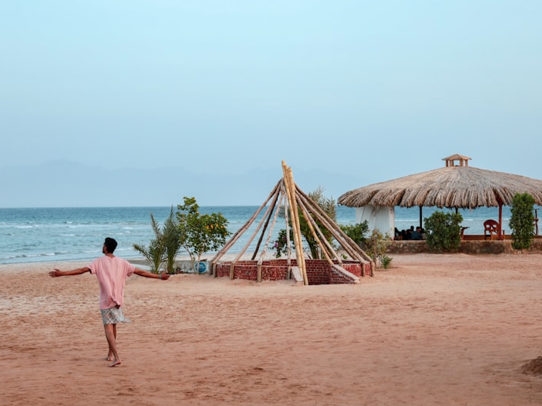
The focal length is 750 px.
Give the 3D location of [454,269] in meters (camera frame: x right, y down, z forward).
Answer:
(4.44, 1.60, 18.17)

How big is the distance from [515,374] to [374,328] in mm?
2927

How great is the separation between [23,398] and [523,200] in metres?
18.3

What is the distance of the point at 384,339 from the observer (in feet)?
30.1

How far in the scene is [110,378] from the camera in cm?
726

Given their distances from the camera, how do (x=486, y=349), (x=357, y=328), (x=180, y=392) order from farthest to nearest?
(x=357, y=328), (x=486, y=349), (x=180, y=392)

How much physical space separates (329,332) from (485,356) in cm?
231

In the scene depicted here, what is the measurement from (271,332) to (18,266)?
18.0 metres

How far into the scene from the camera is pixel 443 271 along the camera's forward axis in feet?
57.8

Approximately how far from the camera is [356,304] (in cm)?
1222

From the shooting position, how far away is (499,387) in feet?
22.0

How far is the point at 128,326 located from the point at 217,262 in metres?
6.32

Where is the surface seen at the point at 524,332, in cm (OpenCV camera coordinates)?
(318, 162, 943)

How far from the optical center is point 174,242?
58.8ft

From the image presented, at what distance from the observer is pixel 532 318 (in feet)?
34.1

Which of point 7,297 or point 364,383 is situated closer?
point 364,383

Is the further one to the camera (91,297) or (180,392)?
(91,297)

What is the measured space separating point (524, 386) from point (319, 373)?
1937mm

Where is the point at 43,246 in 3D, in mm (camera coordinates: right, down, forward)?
(-12981, 2462, 43040)

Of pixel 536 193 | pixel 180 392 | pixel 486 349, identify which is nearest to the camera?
pixel 180 392

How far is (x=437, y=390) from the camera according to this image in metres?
6.69

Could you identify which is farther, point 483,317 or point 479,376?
point 483,317

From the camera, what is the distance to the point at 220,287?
1488cm
